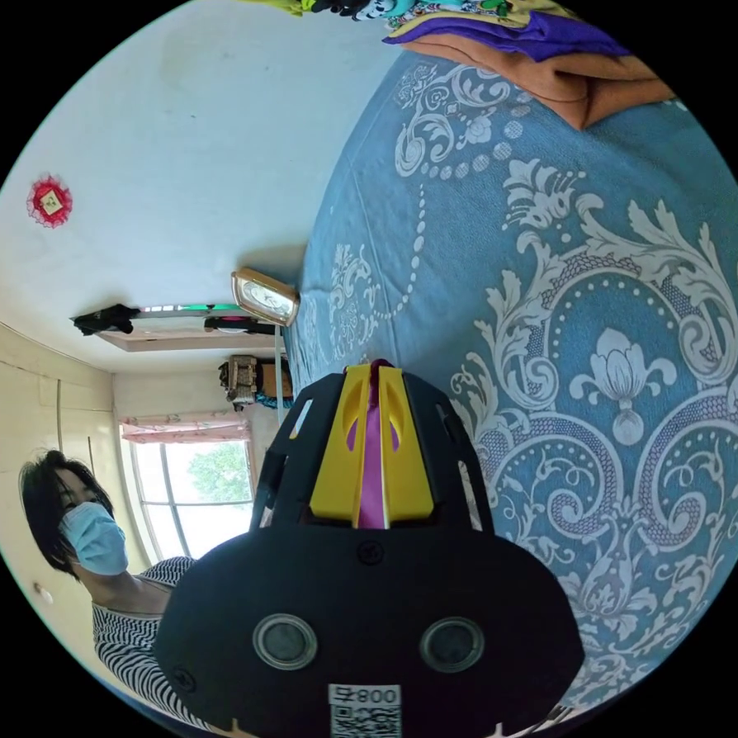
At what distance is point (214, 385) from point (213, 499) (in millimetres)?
2253

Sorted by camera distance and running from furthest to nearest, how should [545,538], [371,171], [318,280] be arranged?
[318,280], [371,171], [545,538]

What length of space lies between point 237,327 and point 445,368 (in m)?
2.295

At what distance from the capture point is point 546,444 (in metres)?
0.193

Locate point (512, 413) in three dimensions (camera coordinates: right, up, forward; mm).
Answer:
(167, -51, 236)

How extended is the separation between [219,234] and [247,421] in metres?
3.595

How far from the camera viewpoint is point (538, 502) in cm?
19.0

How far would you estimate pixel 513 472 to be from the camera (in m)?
0.226

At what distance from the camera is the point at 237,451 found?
3922 millimetres

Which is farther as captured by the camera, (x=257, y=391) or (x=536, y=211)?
(x=257, y=391)

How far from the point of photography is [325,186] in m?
0.890

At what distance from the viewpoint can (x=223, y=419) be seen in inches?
147.10

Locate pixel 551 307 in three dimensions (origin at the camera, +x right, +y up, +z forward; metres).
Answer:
(0.183, 0.063, 0.185)

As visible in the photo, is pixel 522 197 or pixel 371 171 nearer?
pixel 522 197

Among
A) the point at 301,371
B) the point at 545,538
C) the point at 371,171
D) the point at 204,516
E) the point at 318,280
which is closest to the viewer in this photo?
the point at 545,538

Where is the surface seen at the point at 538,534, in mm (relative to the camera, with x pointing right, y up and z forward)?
(195, -188, 180)

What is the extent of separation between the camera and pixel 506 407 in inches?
9.59

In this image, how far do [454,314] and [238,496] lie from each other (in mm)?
5078

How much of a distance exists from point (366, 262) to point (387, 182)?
219mm

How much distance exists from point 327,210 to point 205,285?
4.348 ft

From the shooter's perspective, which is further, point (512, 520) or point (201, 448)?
point (201, 448)

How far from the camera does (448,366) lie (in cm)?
33.5

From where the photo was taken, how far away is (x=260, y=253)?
1.340 meters
